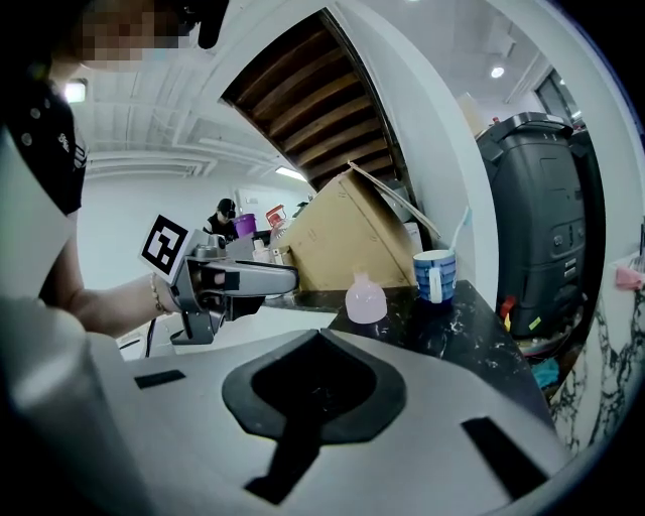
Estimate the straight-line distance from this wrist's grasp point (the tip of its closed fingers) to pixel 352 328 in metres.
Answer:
0.181

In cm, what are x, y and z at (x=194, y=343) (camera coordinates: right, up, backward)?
(-16.4, -11.2, -14.3)

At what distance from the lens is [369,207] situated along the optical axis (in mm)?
333

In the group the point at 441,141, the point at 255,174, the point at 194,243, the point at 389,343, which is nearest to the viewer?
the point at 194,243

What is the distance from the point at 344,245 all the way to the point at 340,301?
149 mm

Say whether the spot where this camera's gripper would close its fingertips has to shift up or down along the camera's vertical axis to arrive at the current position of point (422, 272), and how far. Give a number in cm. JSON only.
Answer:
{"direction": "up", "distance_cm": 2.3}

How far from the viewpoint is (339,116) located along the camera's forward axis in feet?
4.335

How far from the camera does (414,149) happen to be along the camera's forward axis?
0.967 m

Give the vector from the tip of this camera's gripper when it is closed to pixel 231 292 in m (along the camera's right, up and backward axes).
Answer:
(-0.086, 0.015, -0.033)

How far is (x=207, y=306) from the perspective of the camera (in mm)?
147

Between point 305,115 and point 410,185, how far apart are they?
1.674m

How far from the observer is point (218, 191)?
7.330 feet

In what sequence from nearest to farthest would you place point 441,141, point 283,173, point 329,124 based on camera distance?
point 441,141
point 329,124
point 283,173

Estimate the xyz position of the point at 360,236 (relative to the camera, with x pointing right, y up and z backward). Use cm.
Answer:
(9.1, 4.6, -36.1)

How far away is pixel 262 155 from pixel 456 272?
302.3 centimetres

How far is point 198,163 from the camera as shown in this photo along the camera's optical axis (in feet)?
5.550

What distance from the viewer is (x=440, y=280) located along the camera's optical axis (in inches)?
8.36

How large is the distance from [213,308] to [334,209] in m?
0.317

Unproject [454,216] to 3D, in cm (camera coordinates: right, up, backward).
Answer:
(59.7, 17.9, -55.6)

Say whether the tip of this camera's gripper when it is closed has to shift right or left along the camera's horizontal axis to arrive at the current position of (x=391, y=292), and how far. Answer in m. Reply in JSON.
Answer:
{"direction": "right", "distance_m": 0.176}

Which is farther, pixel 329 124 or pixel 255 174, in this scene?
pixel 255 174

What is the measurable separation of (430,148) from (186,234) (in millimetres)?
988

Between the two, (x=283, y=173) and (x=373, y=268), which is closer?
(x=373, y=268)

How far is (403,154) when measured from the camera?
1.763 metres

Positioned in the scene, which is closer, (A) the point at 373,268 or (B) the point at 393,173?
(A) the point at 373,268

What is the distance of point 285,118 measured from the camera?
1.373 m

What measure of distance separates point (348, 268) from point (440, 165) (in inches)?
26.23
